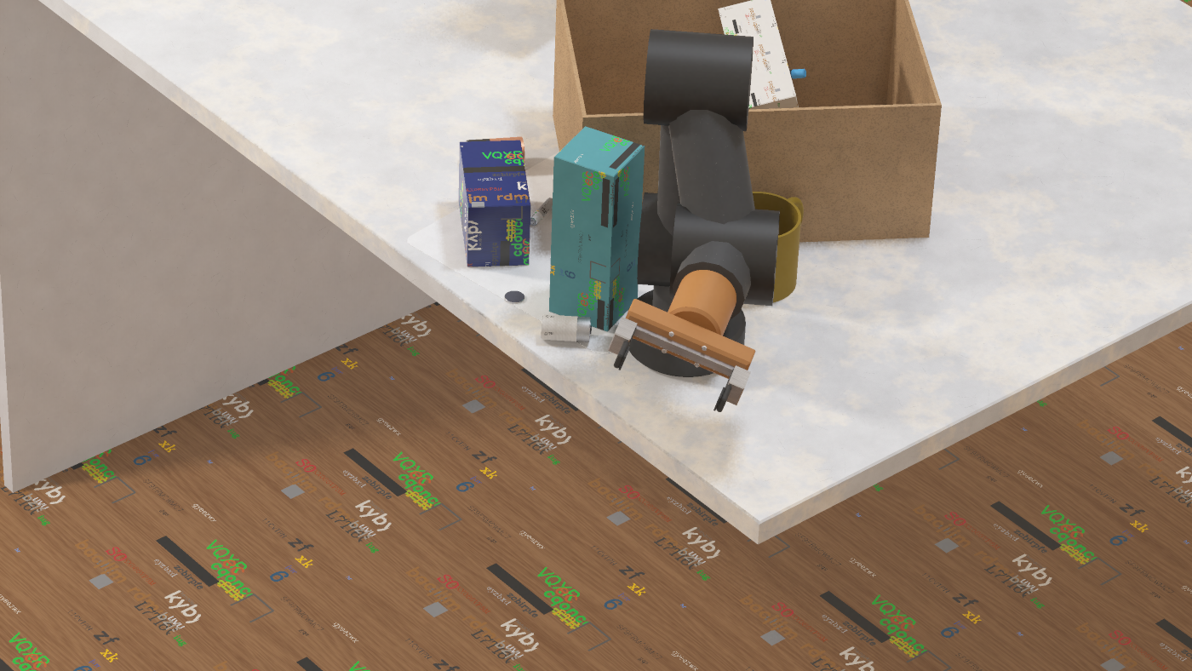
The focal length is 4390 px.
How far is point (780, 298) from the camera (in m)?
4.612
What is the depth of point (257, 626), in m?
5.422
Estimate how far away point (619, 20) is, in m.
4.813
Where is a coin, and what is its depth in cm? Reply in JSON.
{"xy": [514, 297], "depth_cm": 459.9}
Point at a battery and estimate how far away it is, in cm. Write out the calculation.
Position in the image: (566, 328)
Edge pixels: (541, 326), (590, 329)
Span in the image = √((590 − 541)² + (329 − 326)²) = 49 px
Actual span ≈ 5.1 cm
Depth = focal length × actual span / span in the image = 4390 × 5.1 / 49 = 456.9 cm
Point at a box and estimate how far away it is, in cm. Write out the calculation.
Position in the image: (596, 227)
Edge pixels: (591, 324), (600, 131)
Span in the image = √((600 − 591)² + (324 − 131)²) = 193 px
Actual span ≈ 20.7 cm
Depth = focal length × actual span / span in the image = 4390 × 20.7 / 193 = 470.8 cm
